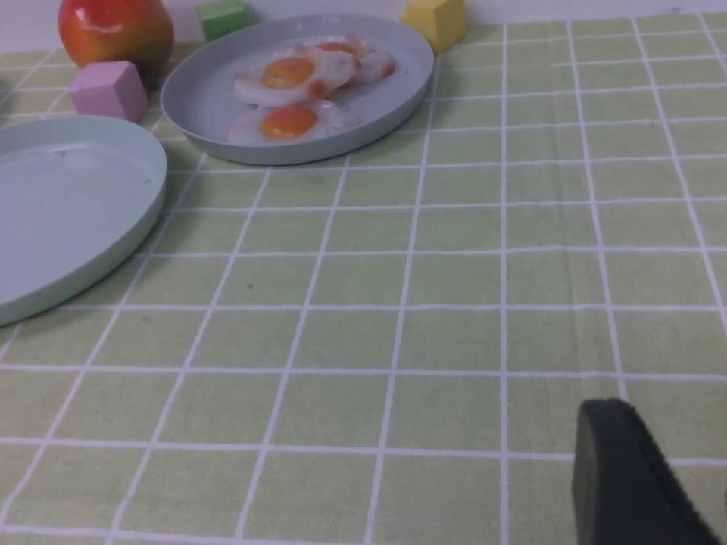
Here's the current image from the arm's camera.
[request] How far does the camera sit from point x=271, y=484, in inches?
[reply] 10.6 in
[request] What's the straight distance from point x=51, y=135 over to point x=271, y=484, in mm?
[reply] 319 mm
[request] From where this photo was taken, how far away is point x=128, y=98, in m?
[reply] 0.486 m
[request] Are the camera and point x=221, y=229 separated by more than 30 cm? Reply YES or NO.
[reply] YES
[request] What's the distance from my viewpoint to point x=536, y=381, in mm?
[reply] 283 mm
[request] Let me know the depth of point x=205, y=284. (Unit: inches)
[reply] 14.2 in
